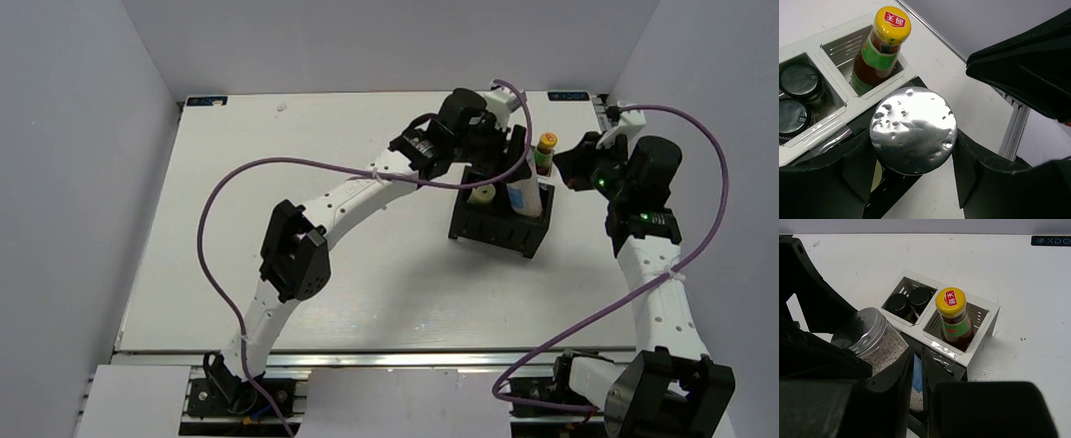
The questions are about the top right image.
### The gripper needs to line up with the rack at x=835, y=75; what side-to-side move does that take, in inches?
left 3.8 in

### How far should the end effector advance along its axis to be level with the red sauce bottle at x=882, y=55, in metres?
0.080 m

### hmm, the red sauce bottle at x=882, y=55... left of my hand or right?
left

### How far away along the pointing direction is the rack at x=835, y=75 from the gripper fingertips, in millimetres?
82 mm

